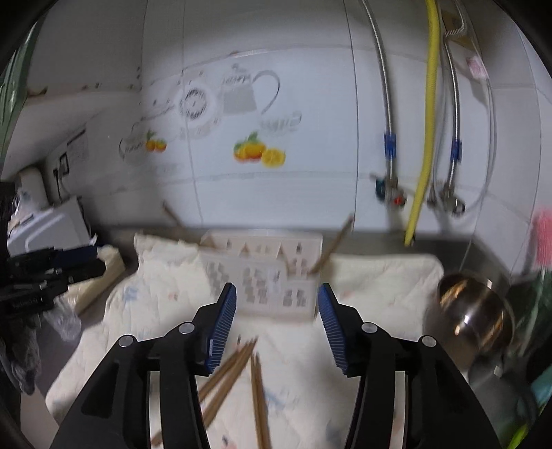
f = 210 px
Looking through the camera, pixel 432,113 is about 22.6 cm away.
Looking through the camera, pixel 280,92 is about 31.4 cm away.
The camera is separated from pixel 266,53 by 27.9 cm.
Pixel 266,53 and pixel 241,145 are 19.1 cm apart.
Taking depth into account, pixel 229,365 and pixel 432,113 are 51.0 cm apart.
